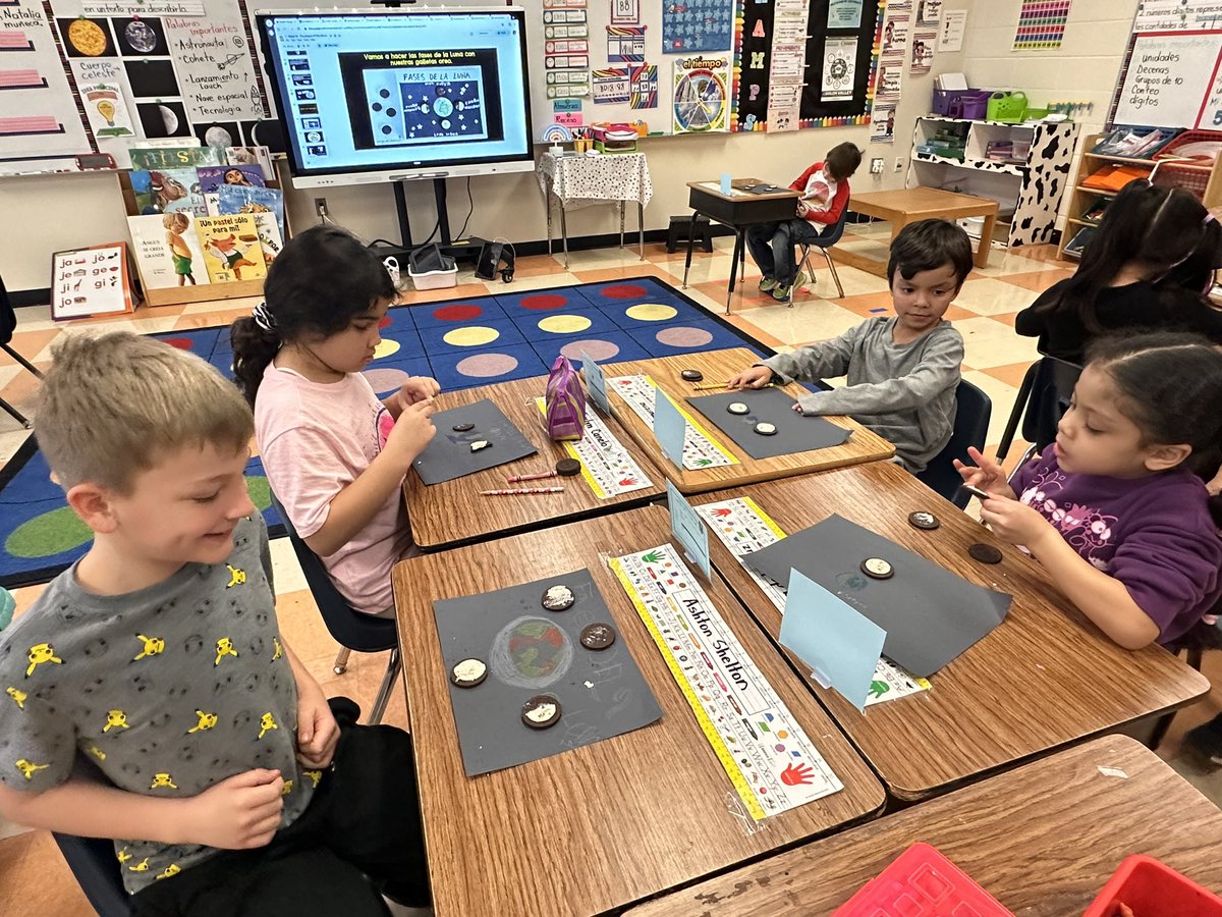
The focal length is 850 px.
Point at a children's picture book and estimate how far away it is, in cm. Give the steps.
Pixel: (173, 157)
Edges: (132, 157), (222, 157)
Apparent span = 222 − 132 = 90 px
Real span ≈ 44.5 cm
Depth = focal length × real span ÷ apparent span = 850 × 44.5 ÷ 90 = 420.3 cm
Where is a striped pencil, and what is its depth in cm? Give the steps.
Pixel: (523, 491)
Edges: (481, 493), (563, 489)
Apparent span = √((563 − 481)² + (493 − 489)²) = 82 px
Real span ≈ 13.5 cm
Depth = focal length × real span ÷ apparent span = 850 × 13.5 ÷ 82 = 139.9 cm
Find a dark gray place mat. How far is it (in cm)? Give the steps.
Pixel: (897, 600)
Edges: (770, 544), (983, 635)
Apparent span = √((983 − 770)² + (635 − 544)²) = 232 px
Real span ≈ 30.5 cm
Depth = focal length × real span ÷ apparent span = 850 × 30.5 ÷ 232 = 111.7 cm
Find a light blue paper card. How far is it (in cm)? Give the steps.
Pixel: (831, 638)
Edges: (789, 574), (869, 693)
Apparent span = √((869 − 789)² + (693 − 574)²) = 143 px
Real span ≈ 16.5 cm
Depth = focal length × real span ÷ apparent span = 850 × 16.5 ÷ 143 = 98.1 cm
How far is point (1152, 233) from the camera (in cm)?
193.8
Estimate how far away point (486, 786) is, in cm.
89.8
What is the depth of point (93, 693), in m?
0.881
